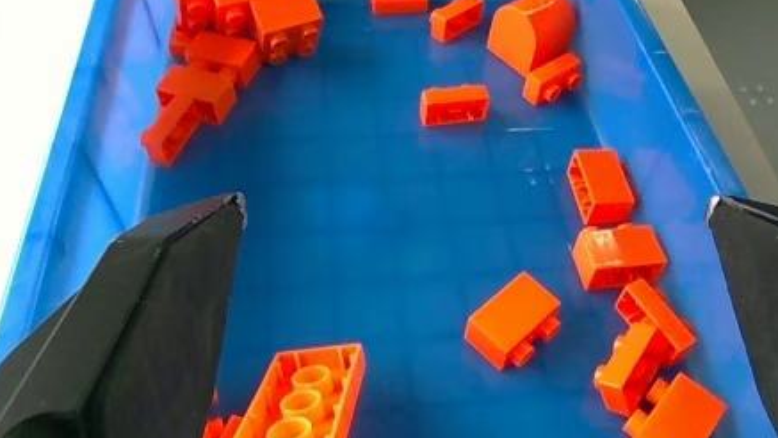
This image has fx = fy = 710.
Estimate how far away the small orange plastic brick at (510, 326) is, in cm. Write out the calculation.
True size ~ 3.2 cm
Endpoints: (483, 354), (546, 291)
Size in the image = sqrt((546 - 483)**2 + (354 - 291)**2) = 89 px
Distance = focal length * true size / size in the image = 710 * 3.2 / 89 = 25.5 cm
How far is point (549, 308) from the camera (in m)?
0.247
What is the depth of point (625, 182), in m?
0.288
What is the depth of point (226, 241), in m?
0.094
